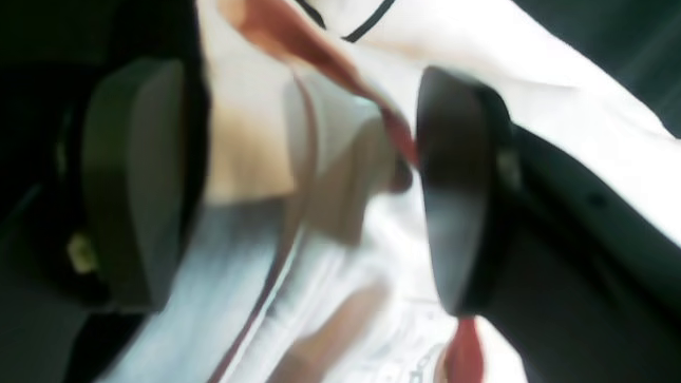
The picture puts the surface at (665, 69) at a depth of 0.231 meters.
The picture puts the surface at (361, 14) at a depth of 0.133 meters.
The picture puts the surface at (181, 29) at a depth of 0.134 meters.
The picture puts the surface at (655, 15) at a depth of 0.219 meters.
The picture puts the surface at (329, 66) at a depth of 0.116 meters.
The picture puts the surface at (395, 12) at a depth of 0.132 meters.
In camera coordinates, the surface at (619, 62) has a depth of 0.216 meters.
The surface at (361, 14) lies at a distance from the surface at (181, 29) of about 0.043 meters.
